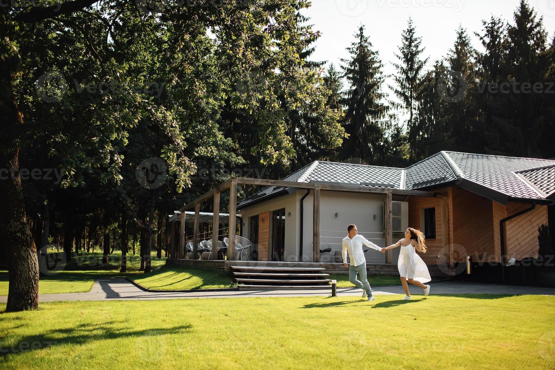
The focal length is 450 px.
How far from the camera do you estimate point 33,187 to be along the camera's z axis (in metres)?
22.9

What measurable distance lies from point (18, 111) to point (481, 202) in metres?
16.0

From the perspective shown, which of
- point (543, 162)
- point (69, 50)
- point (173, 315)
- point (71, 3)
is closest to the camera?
point (173, 315)

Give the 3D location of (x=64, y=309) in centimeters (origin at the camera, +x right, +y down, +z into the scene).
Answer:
(-401, 234, 844)

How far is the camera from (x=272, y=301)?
9578 mm

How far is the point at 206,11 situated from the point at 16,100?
187 inches

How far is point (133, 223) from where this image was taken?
30.8 metres

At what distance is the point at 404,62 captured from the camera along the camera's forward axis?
36562 mm

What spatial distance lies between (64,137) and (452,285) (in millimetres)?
11591

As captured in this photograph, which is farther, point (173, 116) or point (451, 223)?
point (451, 223)

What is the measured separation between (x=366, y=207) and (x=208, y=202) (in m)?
15.0

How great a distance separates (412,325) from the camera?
622 cm

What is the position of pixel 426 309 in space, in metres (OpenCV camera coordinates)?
(2.60, 2.16, 7.80)

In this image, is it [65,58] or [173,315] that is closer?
[173,315]

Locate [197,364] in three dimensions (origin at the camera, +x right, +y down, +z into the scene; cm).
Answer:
(-80, 179, 447)

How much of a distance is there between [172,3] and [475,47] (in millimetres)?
33007

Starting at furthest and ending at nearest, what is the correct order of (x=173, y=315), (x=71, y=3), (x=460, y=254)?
(x=460, y=254), (x=71, y=3), (x=173, y=315)

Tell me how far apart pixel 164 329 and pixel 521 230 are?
12956 millimetres

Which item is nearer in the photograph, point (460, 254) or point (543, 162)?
point (460, 254)

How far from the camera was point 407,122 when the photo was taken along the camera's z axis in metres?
36.9

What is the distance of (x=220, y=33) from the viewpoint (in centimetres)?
949

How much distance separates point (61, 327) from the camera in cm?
639

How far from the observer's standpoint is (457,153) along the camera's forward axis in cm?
2145
